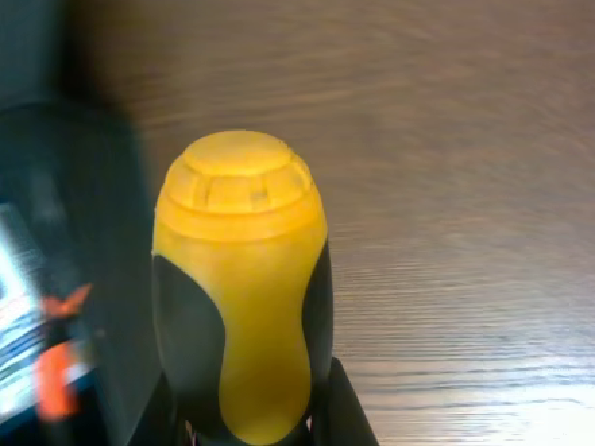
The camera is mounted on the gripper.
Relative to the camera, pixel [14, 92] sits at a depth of 188 millimetres.
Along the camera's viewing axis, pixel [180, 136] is 255 millimetres out.
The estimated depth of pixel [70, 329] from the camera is 246 millimetres.
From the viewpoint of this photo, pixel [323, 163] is 248 millimetres away.
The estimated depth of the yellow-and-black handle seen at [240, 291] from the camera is 59 millimetres.
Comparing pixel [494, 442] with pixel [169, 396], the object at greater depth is pixel [494, 442].
